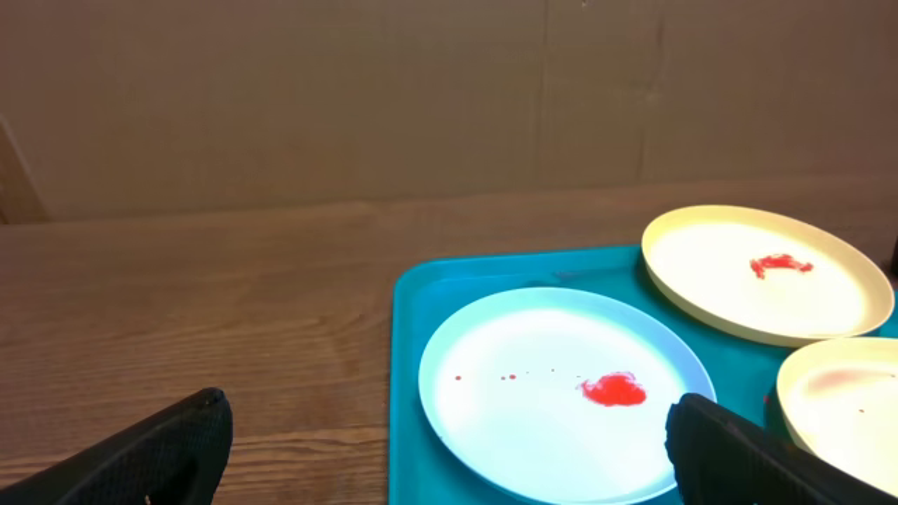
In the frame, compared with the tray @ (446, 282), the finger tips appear lower.
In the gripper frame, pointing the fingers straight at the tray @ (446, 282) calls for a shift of 0.3 cm to the left and 14.0 cm down.
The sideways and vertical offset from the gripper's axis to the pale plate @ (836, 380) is 25.9 cm to the right and 13.7 cm down.
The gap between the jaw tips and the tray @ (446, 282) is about 33.3 cm.
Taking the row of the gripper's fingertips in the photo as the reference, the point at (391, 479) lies below it.
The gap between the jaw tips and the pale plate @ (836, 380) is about 33.5 cm.
